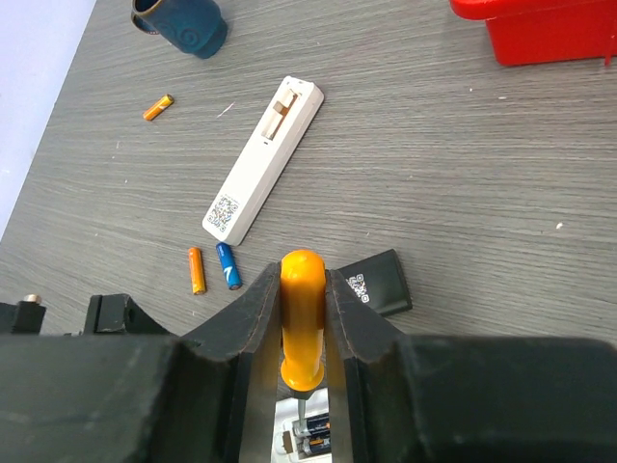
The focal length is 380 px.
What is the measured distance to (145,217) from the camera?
40.4 centimetres

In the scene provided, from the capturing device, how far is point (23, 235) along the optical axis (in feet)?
1.80

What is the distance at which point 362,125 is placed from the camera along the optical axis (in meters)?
0.29

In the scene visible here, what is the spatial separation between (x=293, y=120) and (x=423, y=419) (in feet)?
0.96

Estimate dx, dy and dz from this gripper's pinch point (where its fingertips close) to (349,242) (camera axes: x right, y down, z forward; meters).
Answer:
(0.031, -0.010, 0.119)

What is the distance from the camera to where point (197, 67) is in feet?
1.41

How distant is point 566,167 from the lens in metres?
0.21

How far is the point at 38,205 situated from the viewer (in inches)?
21.66

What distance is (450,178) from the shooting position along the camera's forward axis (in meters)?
0.24

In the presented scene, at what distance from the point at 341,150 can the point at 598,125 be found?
0.16m

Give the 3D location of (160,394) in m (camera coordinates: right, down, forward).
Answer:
(-0.013, 0.015, 0.033)

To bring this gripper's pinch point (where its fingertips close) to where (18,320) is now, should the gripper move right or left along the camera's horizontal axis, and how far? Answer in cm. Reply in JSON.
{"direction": "left", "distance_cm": 8.8}

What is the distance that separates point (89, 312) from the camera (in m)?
0.18

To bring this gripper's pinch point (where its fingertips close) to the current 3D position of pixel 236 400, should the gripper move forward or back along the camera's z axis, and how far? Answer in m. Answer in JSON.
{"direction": "back", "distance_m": 0.095}

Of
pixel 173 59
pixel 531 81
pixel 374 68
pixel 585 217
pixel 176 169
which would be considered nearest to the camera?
pixel 585 217

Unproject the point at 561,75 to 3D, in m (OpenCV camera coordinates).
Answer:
(0.152, -0.094, 0.225)

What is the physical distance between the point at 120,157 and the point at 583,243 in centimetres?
47.6

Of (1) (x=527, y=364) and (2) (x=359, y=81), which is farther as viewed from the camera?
(2) (x=359, y=81)

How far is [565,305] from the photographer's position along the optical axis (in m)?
0.19

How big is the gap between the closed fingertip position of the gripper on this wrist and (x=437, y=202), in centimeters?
13.2

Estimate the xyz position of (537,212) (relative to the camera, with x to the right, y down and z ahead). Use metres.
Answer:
(0.129, -0.010, 0.212)

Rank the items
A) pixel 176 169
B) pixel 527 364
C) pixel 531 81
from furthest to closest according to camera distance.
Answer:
1. pixel 176 169
2. pixel 531 81
3. pixel 527 364

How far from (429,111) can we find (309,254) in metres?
0.19

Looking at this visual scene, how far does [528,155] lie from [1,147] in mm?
756

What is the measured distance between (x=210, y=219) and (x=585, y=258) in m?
0.26

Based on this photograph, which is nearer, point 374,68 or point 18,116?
point 374,68

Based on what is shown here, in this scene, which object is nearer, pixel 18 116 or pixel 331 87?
pixel 331 87
